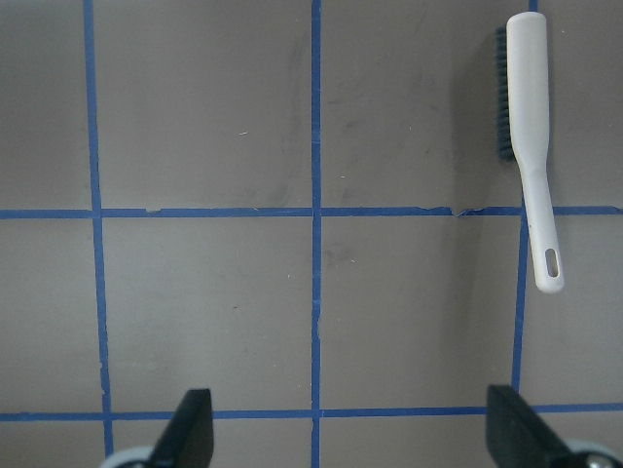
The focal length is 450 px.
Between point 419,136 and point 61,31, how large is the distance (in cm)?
39.9

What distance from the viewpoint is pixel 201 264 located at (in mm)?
511

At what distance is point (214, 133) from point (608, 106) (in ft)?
1.436

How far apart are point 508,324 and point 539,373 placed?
0.074m

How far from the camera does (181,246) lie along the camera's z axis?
50.8 cm

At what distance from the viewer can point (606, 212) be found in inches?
20.26

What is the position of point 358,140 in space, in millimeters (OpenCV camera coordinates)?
(51, -104, 498)

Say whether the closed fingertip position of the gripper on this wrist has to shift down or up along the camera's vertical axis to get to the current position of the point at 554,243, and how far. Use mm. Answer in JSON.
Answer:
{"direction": "up", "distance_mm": 50}

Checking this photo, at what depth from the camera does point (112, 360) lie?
0.521 m

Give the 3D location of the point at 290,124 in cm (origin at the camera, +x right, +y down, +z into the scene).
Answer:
(-2.4, -12.1, 49.5)

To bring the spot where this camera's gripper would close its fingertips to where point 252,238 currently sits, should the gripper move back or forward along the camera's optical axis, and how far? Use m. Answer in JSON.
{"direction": "forward", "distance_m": 0.348}

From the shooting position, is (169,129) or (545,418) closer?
(169,129)

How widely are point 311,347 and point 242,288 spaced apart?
105 mm

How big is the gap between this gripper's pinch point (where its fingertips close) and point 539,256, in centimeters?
34.8

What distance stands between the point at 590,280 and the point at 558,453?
49.1 cm

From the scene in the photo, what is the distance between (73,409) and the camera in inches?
20.75

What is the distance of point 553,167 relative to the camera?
1.663 ft

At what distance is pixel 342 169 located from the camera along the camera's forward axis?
50.2 centimetres

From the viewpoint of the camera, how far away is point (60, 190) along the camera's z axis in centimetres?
49.7

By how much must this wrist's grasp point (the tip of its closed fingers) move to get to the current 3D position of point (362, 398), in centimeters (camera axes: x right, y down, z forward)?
(4.7, 13.4, 37.4)

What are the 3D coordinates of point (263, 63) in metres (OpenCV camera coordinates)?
(-0.053, -0.184, 0.486)

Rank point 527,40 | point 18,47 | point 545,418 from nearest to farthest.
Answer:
point 527,40 < point 18,47 < point 545,418

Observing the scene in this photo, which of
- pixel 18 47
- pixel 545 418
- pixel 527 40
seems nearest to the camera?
pixel 527 40

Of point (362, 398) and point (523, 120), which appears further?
point (362, 398)

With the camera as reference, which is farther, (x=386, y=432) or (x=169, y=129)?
(x=386, y=432)

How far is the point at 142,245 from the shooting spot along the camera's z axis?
1.662 feet

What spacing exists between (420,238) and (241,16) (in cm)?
30.9
